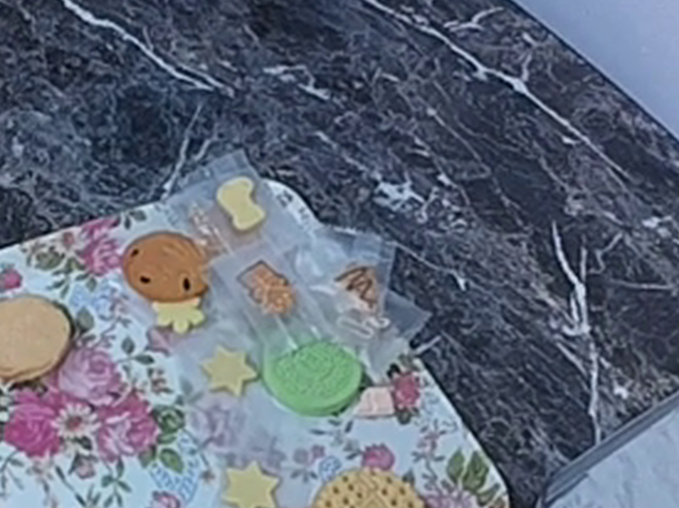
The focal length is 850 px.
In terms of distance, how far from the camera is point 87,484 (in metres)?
0.309

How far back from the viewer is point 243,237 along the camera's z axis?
391 mm

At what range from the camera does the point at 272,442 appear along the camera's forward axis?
1.116ft

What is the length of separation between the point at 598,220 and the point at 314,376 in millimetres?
227

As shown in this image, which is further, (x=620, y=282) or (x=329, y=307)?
(x=620, y=282)

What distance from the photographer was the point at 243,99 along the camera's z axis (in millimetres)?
488

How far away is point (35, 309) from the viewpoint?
1.114ft

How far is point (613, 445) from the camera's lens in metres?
0.379

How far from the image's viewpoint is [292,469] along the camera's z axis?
1.102 ft

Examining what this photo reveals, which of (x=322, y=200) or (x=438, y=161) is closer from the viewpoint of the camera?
(x=322, y=200)

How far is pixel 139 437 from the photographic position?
327 millimetres

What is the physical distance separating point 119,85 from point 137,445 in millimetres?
234

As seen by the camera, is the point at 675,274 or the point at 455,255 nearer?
the point at 455,255

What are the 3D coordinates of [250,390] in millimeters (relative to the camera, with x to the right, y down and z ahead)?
(-38, 58, 354)

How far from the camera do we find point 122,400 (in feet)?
1.105

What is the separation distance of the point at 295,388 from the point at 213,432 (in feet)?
0.131

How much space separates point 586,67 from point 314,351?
0.364 meters

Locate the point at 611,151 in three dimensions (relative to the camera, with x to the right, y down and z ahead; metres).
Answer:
(0.181, -0.072, 0.547)

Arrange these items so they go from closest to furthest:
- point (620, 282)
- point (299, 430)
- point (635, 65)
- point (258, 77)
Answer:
point (299, 430)
point (620, 282)
point (258, 77)
point (635, 65)

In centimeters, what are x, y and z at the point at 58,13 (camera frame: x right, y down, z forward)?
(-17.6, -15.7, 50.7)

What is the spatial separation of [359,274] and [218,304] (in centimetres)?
6.4

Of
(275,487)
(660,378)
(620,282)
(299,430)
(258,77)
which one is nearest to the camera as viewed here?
(275,487)

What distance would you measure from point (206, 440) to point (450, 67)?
0.331 meters
